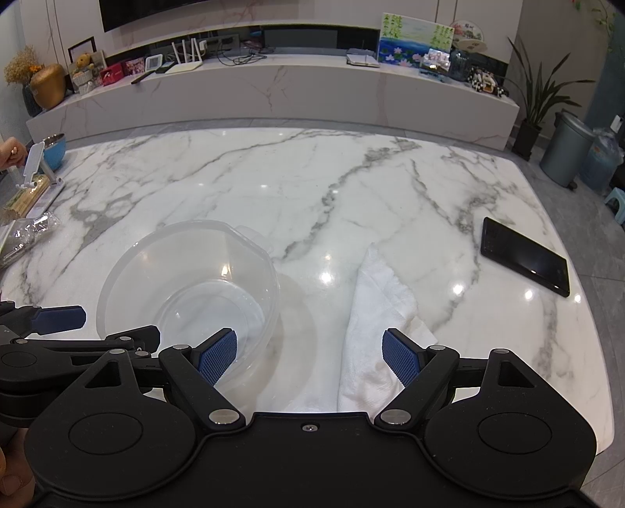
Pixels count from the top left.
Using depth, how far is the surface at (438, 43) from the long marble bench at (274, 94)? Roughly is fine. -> About 92 cm
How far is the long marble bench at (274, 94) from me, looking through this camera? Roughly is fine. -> About 128 cm
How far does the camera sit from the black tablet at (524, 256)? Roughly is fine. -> About 33 cm
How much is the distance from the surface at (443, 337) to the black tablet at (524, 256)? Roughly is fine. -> About 19 cm
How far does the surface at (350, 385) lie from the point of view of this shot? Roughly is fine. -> About 23 cm
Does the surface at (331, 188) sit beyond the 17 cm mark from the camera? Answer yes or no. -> Yes
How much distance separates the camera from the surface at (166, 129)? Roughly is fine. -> About 140 cm
